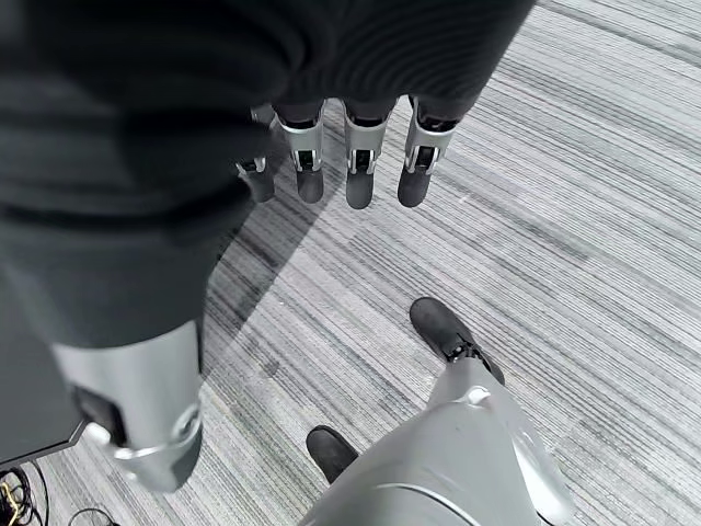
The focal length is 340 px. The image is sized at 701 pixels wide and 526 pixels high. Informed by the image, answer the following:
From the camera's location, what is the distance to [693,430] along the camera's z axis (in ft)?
1.524

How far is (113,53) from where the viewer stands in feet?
0.139

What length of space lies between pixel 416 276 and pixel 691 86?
1.579 ft

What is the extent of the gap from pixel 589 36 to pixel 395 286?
49.9 cm

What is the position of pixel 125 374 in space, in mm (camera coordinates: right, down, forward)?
(-39, 18, 66)

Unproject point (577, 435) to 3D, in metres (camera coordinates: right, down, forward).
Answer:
(0.356, 0.226, 0.509)

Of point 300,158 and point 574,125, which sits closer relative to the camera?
point 300,158

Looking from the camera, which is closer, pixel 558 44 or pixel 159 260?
pixel 159 260

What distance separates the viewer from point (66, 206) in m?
0.050

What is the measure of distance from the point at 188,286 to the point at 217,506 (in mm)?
780

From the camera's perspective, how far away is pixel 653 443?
479mm

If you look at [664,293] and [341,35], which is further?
[664,293]

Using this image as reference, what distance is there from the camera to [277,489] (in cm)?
64.3

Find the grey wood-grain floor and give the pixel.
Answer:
(570, 209)

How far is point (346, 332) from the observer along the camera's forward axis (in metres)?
0.631

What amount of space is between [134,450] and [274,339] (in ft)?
2.015

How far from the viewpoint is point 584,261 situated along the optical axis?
0.526 meters

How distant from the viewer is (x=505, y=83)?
0.585 m
